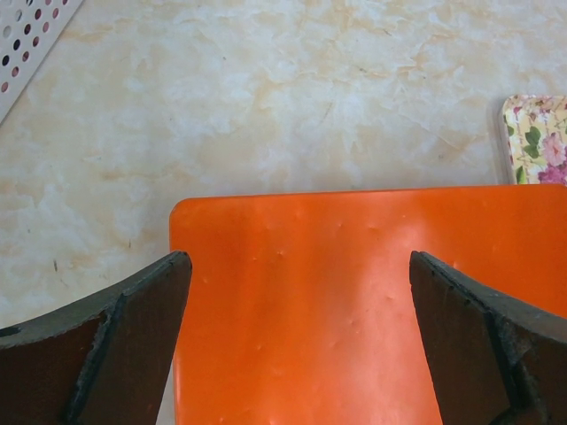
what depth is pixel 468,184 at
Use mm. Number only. 376
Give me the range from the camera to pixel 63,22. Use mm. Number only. 330
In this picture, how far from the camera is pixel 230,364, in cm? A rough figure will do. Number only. 25
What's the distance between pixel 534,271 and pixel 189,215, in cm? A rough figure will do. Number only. 26
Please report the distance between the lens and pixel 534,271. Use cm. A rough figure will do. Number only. 29
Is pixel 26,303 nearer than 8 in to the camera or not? no
